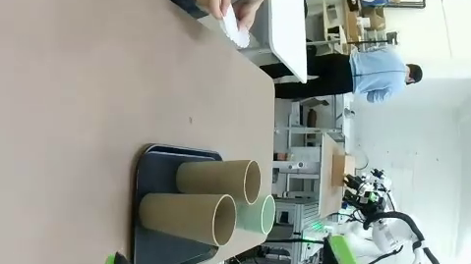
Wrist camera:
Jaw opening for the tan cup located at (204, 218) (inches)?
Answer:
2.9
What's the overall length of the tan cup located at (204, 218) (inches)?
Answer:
6.6
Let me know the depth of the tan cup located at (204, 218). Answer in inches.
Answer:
21.5
